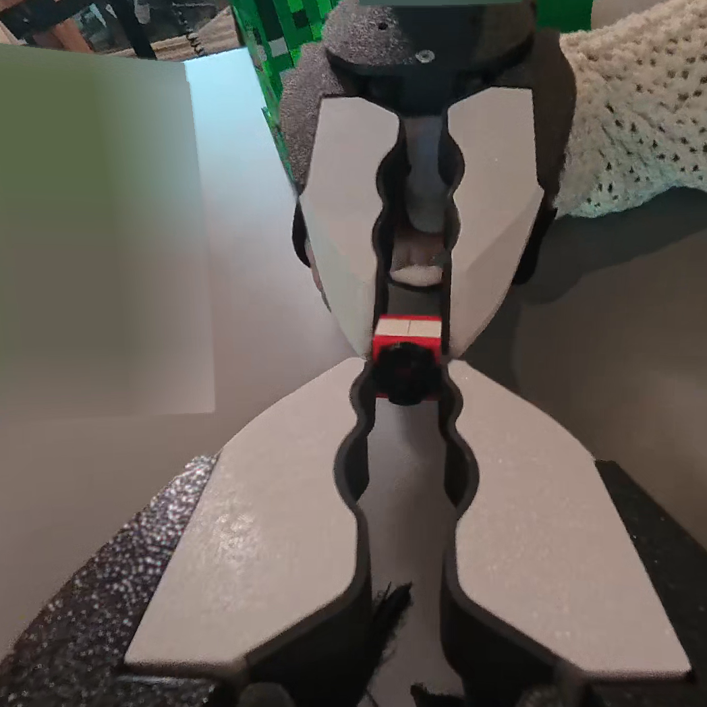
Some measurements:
Calculate the distance from the surface at (474, 606) to the surface at (147, 477). Report lengths in centimetres. Use a full sentence.
Answer: Measured in 3D, the distance from the surface at (474, 606) to the surface at (147, 477) is 21.3 centimeters.
Calculate the distance from the surface at (453, 554) to the surface at (297, 442). Report lengths in centimetres. Use a full sentence.
Answer: Measured in 3D, the distance from the surface at (453, 554) to the surface at (297, 442) is 3.7 centimeters.
Calculate the distance from the surface at (608, 156) to the surface at (409, 142). Report lengths in centimetres. Use a full sentence.
Answer: Measured in 3D, the distance from the surface at (608, 156) to the surface at (409, 142) is 12.0 centimeters.
What's the z-distance of the surface at (147, 477) from the camera? Report lengths in centimetres. Use a full sentence.
Answer: Seen from the camera, the surface at (147, 477) lies at a depth of 24.8 centimeters.
For this image, determine the depth of the surface at (474, 606). Report lengths in centimetres. Use a full sentence.
Answer: The camera sees the surface at (474, 606) at a depth of 6.5 centimeters.
What's the range from the camera to the surface at (297, 442)? Report lengths in centimetres. Use a full sentence.
Answer: The range from the camera to the surface at (297, 442) is 9.8 centimeters.
I need to know which of the surface at (608, 156) and the surface at (600, 537) is farther from the camera. Use a full sentence.
Answer: Of the two, the surface at (608, 156) and the surface at (600, 537), the farther is the surface at (608, 156).
Find the distance between the surface at (453, 554) and the camera. Report lengths in centimetres. Use a full sentence.
Answer: In camera coordinates, the surface at (453, 554) has a depth of 7.3 centimeters.
